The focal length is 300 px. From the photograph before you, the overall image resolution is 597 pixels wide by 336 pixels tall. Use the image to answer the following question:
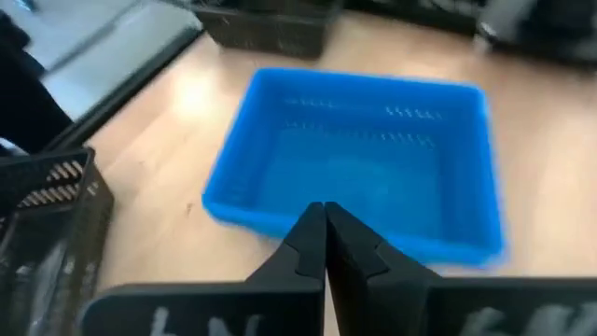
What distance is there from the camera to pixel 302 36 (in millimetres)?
293

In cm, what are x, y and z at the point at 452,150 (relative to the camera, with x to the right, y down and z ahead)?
(11.5, -1.3, 22.1)

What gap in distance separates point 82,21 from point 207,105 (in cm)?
202.6

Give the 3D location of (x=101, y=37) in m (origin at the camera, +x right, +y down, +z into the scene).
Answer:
(-1.065, -0.712, 1.630)

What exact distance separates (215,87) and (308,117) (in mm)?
119

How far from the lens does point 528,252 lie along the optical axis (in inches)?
7.78

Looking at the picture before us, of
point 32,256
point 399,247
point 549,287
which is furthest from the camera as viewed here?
point 32,256

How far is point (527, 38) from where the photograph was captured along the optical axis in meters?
0.281

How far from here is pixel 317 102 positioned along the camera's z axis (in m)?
0.234

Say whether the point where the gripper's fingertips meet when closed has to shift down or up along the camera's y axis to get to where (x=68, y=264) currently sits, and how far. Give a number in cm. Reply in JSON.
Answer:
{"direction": "down", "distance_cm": 4.3}

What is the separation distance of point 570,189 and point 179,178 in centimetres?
30.2

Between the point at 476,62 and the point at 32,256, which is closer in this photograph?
the point at 32,256

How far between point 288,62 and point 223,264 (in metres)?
0.215

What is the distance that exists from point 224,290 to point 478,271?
21.1 centimetres

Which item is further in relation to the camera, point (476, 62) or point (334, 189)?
point (476, 62)

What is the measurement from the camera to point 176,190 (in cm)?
24.8

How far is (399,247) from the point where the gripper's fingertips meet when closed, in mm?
57

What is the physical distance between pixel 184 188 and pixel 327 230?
0.195 meters

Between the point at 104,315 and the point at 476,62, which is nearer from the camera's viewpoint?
the point at 104,315

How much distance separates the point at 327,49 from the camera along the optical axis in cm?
32.5

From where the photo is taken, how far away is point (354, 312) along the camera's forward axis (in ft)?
0.233

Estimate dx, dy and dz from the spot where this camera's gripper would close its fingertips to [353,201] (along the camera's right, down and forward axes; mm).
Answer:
(31, 6, 114)

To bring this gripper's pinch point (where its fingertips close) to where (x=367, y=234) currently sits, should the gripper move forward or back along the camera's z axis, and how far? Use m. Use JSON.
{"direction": "back", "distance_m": 0.031}

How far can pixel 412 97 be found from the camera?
212 mm

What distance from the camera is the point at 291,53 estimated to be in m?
0.320

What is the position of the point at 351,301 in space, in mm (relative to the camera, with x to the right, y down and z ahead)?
(14, 33, 74)

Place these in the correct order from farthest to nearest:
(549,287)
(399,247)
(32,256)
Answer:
(32,256) → (399,247) → (549,287)
